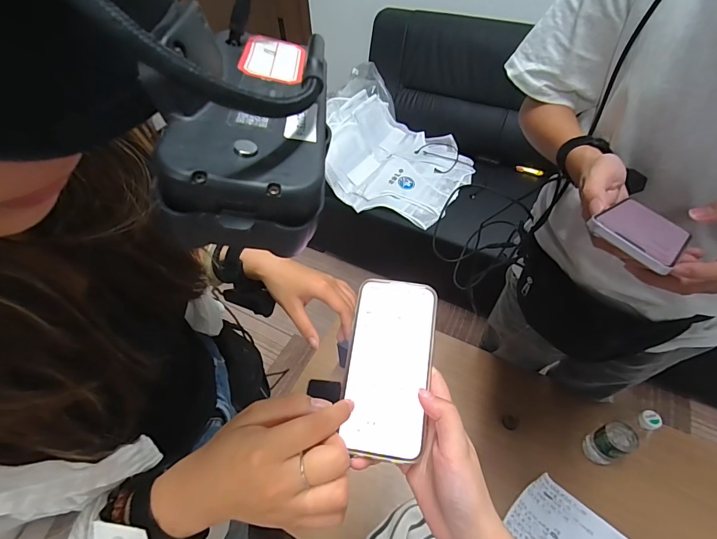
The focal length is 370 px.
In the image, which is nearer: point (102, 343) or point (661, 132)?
point (102, 343)

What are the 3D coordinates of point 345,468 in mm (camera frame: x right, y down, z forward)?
(-9, 129, 240)

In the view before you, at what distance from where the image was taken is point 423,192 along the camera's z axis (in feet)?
4.840

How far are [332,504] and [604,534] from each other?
2.647 feet

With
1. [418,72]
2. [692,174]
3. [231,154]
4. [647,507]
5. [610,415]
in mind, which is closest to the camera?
[231,154]

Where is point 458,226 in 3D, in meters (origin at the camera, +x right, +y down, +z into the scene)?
(0.401, -0.170, 1.476)

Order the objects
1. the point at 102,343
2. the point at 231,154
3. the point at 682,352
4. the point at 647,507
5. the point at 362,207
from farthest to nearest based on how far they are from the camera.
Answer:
the point at 362,207
the point at 647,507
the point at 682,352
the point at 102,343
the point at 231,154

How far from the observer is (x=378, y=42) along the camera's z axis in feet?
5.460

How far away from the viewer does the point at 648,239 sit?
1.050 ft

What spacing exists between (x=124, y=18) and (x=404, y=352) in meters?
0.287

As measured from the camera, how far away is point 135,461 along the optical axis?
0.945 ft

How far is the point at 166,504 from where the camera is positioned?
0.269m

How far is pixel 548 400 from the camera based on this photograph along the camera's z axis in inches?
36.07

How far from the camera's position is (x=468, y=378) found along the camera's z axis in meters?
0.956

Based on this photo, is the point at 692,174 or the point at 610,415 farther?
the point at 610,415

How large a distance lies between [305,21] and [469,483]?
86.72 inches

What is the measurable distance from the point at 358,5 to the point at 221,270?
1.881 m

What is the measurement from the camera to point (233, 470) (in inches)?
9.55

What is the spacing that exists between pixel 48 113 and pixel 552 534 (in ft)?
3.292

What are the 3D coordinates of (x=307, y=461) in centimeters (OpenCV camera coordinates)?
(-3.3, 12.5, 23.9)

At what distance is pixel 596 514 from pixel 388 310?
78.2cm

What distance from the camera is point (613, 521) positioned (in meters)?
0.763
